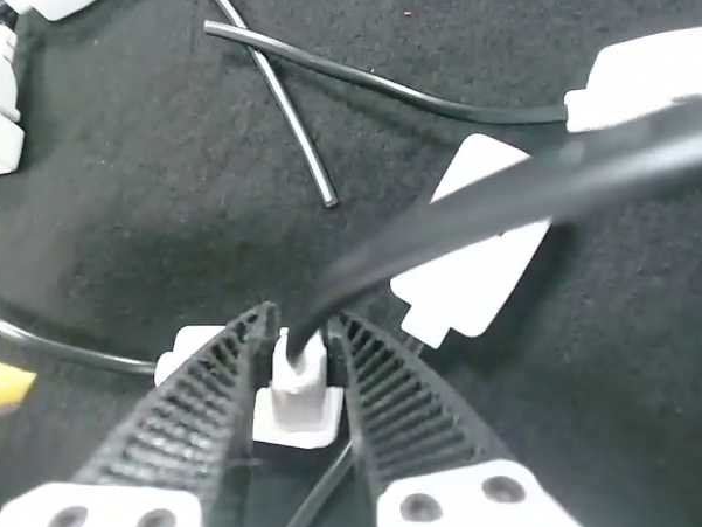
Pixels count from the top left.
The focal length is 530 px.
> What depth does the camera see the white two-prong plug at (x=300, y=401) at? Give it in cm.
12.0 cm
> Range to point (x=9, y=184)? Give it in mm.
221 mm
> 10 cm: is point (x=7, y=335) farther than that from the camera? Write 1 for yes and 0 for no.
1
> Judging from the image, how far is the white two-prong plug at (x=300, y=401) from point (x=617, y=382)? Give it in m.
0.081 m
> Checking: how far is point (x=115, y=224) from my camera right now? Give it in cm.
19.8 cm
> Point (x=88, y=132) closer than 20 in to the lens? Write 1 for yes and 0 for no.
1
